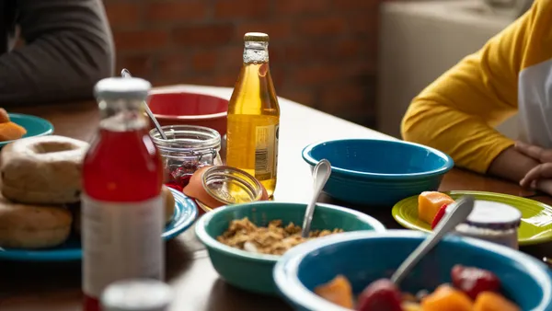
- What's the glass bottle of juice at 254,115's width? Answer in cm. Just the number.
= 5.6
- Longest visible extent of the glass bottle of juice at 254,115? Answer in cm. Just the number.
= 18.6
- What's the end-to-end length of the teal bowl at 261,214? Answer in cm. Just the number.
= 15.6
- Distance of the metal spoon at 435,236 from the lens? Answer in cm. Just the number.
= 110.7
